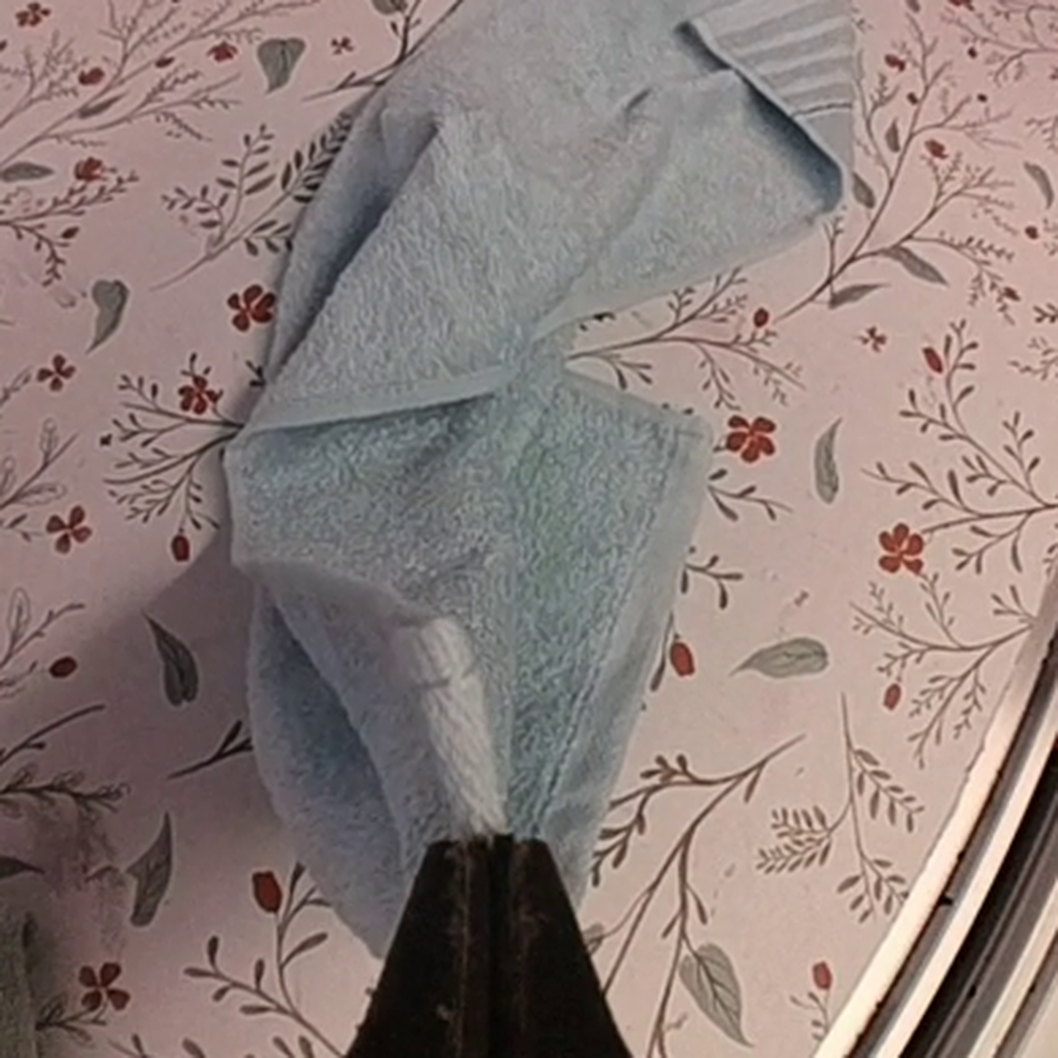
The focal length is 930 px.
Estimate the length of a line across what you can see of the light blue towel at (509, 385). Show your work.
True size ≈ 14.2 cm
Endpoints: (279, 300), (706, 458)
Size in the image = √((706 - 279)² + (458 - 300)²) = 455 px
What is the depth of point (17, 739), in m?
0.226
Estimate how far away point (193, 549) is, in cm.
25.8
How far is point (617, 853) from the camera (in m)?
0.230
